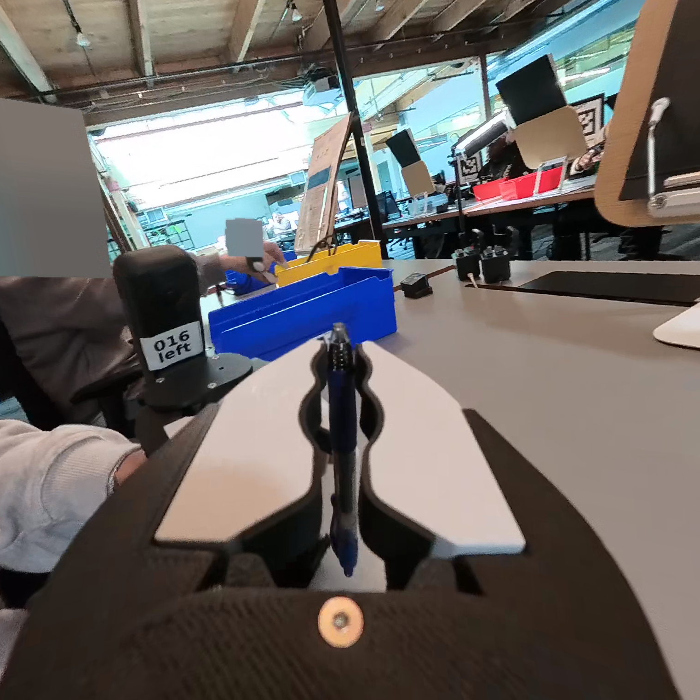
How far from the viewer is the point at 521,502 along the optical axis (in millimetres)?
72

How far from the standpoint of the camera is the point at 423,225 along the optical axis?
9.803 ft

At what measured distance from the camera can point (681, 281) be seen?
51.1 cm

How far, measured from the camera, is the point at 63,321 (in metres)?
0.846

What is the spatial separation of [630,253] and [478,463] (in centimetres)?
207.0

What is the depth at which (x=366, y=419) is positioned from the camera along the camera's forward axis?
0.335 feet

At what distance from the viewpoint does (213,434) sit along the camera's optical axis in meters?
0.085

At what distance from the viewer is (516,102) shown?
186.7 cm

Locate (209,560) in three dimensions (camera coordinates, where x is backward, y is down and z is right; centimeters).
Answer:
(-6.0, 3.5, -2.3)

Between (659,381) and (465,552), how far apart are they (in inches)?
14.31

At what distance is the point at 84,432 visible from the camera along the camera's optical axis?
32.4 centimetres

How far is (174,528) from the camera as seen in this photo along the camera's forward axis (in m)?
0.064

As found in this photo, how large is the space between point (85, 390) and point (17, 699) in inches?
39.75

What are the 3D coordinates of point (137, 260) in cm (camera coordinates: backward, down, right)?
(-20.9, -4.9, -12.0)

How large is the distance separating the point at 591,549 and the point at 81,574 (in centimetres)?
8.5

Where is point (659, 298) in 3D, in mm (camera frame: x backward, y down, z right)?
(-483, -63, 393)

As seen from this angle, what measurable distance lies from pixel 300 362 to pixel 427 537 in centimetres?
6.4
